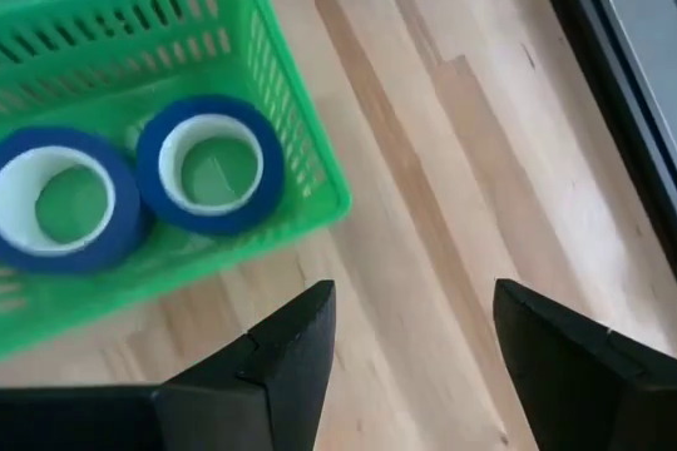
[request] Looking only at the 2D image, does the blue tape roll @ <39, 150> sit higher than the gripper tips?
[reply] yes
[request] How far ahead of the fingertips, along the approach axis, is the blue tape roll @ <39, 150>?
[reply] 6.5 centimeters
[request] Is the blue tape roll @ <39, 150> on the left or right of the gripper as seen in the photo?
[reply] left
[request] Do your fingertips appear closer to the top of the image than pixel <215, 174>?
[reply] no
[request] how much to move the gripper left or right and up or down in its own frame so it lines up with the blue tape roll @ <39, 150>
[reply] 14.7 centimeters left, then 2.8 centimeters up
